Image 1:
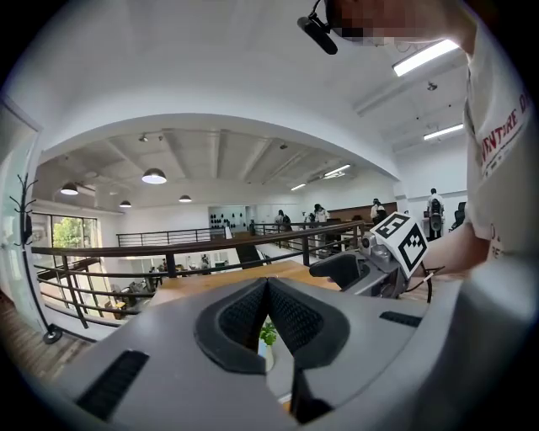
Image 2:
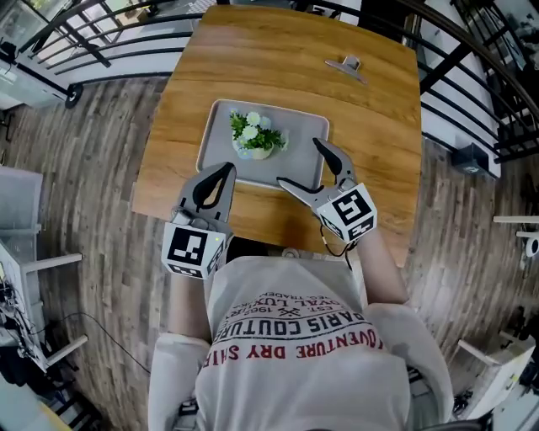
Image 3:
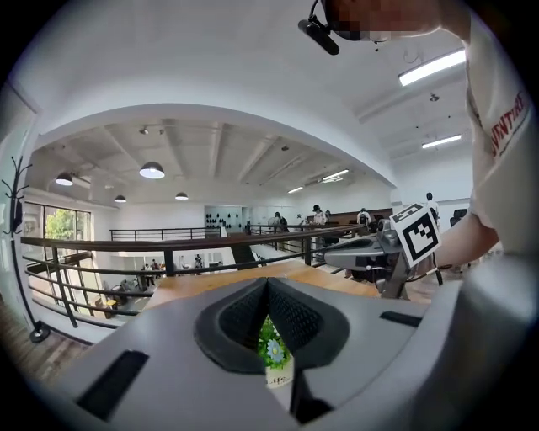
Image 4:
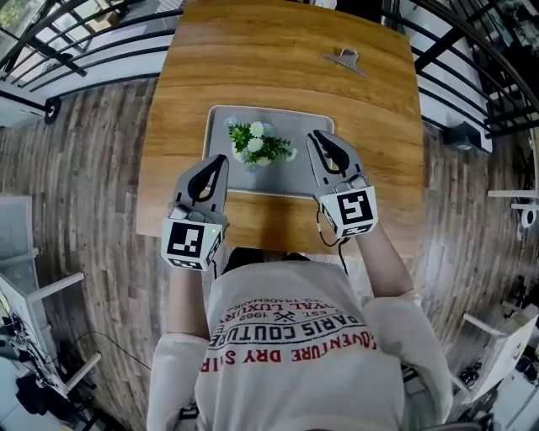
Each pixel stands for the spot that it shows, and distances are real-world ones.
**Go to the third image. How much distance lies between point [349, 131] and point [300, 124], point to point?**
approximately 1.45 m

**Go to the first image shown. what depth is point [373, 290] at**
approximately 0.13 m

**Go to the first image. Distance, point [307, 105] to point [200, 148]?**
approximately 3.68 m

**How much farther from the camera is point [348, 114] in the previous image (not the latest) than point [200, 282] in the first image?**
1.35 m

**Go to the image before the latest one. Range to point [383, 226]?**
approximately 0.18 m

